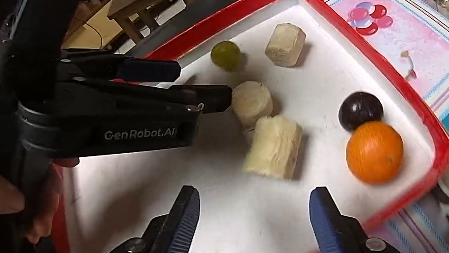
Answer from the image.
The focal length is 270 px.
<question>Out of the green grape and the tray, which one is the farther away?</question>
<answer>For the green grape versus the tray, the deeper object is the green grape.</answer>
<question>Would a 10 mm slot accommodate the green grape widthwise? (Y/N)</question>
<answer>N</answer>
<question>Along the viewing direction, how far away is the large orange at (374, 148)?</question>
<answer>Along the camera's viewing axis, the large orange at (374, 148) is 141 mm out.</answer>
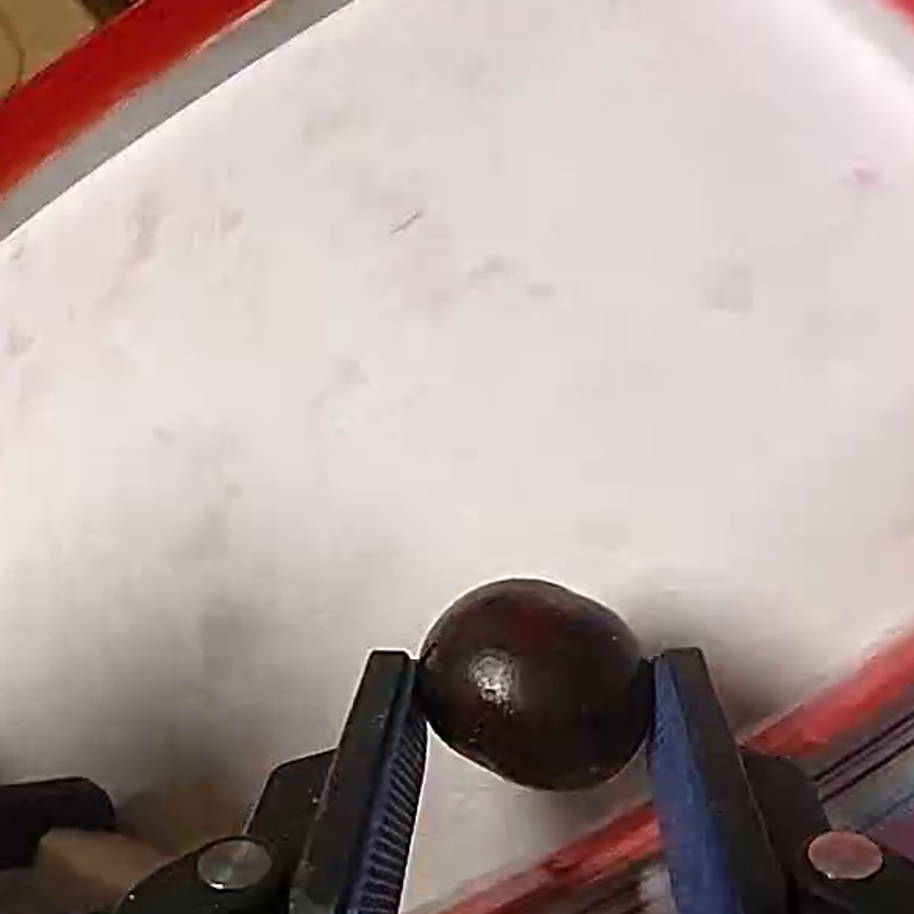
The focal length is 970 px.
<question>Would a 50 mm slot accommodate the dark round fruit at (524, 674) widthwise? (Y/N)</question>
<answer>Y</answer>
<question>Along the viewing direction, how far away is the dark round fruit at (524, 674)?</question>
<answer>Along the camera's viewing axis, the dark round fruit at (524, 674) is 112 mm out.</answer>
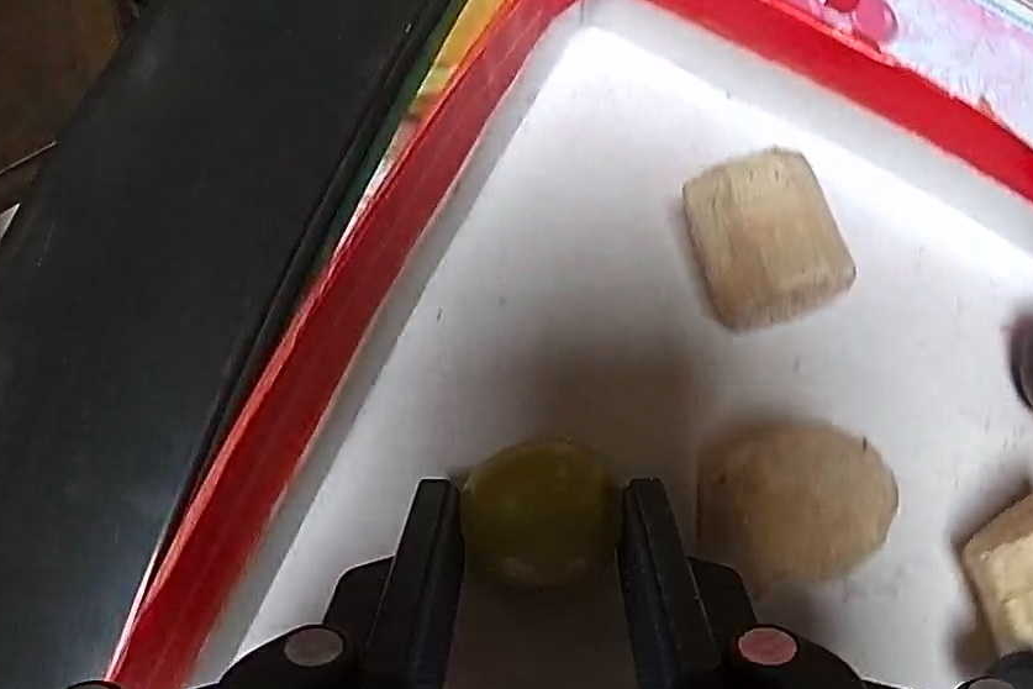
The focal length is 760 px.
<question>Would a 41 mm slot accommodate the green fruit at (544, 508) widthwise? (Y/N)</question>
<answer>Y</answer>
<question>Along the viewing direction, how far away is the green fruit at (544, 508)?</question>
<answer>Along the camera's viewing axis, the green fruit at (544, 508) is 113 mm out.</answer>
